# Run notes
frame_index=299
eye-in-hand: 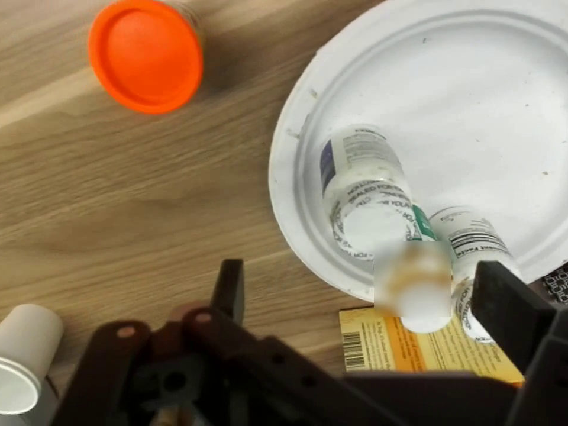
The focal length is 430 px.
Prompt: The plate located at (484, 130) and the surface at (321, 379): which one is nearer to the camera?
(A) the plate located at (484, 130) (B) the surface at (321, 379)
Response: (B) the surface at (321, 379)

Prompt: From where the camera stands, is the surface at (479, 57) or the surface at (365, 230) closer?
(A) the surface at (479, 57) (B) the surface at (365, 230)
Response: (B) the surface at (365, 230)

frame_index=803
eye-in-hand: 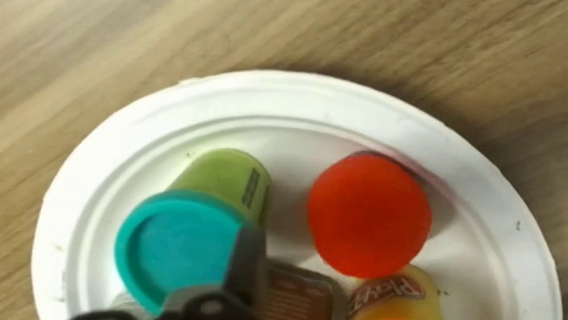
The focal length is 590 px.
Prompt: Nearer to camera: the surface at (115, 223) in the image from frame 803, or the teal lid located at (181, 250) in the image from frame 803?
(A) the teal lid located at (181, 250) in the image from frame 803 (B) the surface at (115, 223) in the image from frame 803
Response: (A) the teal lid located at (181, 250) in the image from frame 803

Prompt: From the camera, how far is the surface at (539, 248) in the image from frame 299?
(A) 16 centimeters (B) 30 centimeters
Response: (B) 30 centimeters

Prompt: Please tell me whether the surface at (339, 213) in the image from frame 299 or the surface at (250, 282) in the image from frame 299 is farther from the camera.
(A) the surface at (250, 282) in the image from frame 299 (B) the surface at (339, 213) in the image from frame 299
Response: (A) the surface at (250, 282) in the image from frame 299

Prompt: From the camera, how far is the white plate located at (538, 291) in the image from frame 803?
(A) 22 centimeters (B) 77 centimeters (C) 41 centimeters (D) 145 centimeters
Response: (A) 22 centimeters

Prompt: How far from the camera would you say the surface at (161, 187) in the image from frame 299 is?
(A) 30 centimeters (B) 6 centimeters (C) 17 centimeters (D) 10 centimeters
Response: (A) 30 centimeters

